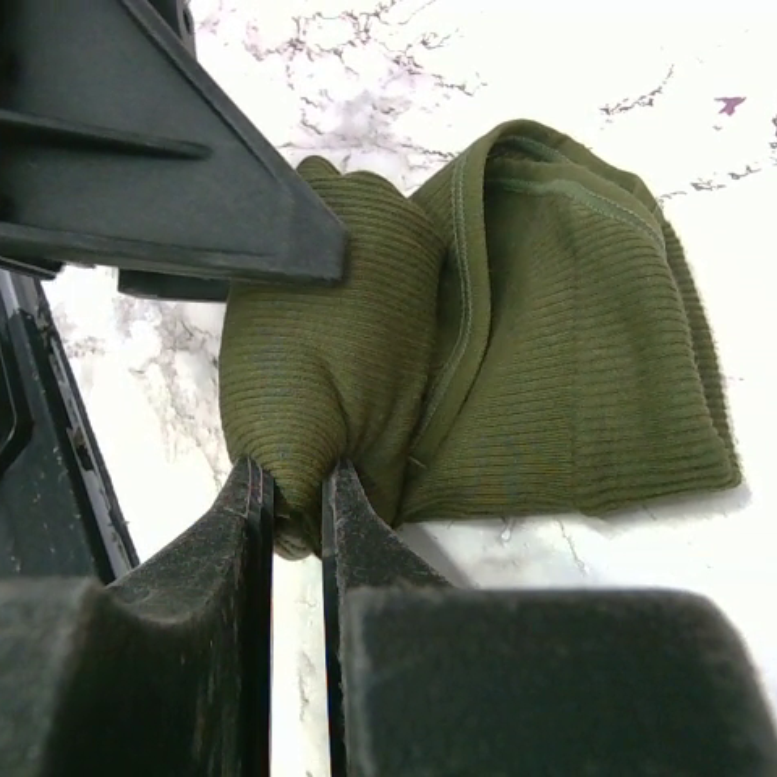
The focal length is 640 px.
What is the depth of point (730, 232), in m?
0.134
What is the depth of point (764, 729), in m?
0.028
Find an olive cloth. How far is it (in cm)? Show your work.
Position in the image: (510, 356)
Opposite edges: (221, 378), (696, 292)
Apparent size = √((696 - 221)² + (378 - 292)²) = 483 px
Actual size ≈ 10.6 cm
Distance from the camera = focal length · actual size / apparent size = 640 · 10.6 / 483 = 14.0 cm
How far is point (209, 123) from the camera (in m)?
0.131
